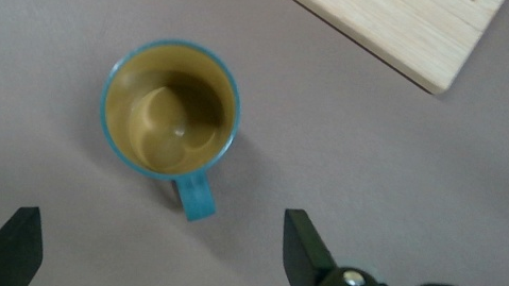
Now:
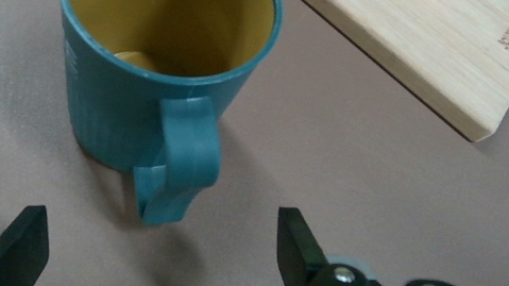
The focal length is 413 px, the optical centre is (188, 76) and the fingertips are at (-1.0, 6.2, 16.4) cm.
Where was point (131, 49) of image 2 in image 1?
[157, 87]
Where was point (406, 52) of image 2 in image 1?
[374, 33]
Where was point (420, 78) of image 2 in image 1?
[386, 53]
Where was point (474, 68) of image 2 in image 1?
[437, 31]
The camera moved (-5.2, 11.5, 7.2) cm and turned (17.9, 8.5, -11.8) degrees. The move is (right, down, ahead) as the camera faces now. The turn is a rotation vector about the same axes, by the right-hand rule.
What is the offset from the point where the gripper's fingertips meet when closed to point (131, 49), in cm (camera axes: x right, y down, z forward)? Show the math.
Same point in image 1: (157, 87)
Lens distortion: small
With the camera's turn undone = (157, 87) rotated by (-17.9, -8.5, 11.8) degrees = (75, 209)
Parallax in y = 209 − 49 = 160 px
Pixels from centre = 209 − 76 = 133 px
Depth = (focal length × move down − pixels from centre × move ahead) / parallax = (413 × 11.5 − 133 × 7.2) / 160 = (4749.5 − 957.6) / 160 = 3791.9 / 160 = 23.7 cm
Right of the camera = (x − centre x) × depth / focal length = (131 − 188) × 23.7 / 413 = -3.3 cm
Down from the camera = (y − centre y) × depth / focal length = (49 − 76) × 23.7 / 413 = -1.5 cm
From the fingertips = (right, down, depth) − fingertips = (-3.3, -1.5, 23.7) − (-1.0, 6.2, 16.4) = (-2.3, -7.7, 7.3) cm
Would closing now pinch that exact spot? no
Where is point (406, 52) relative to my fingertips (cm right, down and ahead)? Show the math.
Same point in image 1: (374, 33)
Lens distortion: small
With the camera's turn undone = (374, 33) rotated by (-17.9, -8.5, 11.8) degrees = (300, 194)
Parallax in y = 194 − 52 = 142 px
Pixels from centre = 194 − 76 = 118 px
Depth = (focal length × move down − pixels from centre × move ahead) / parallax = (413 × 11.5 − 118 × 7.2) / 142 = (4749.5 − 849.6) / 142 = 3899.9 / 142 = 27.5 cm
Right of the camera ≈ 14.7 cm
Down from the camera ≈ -1.6 cm
From the fingertips = (right, down, depth) − fingertips = (14.7, -1.6, 27.5) − (-1.0, 6.2, 16.4) = (15.7, -7.8, 11.1) cm
Would closing now pinch that exact spot? no
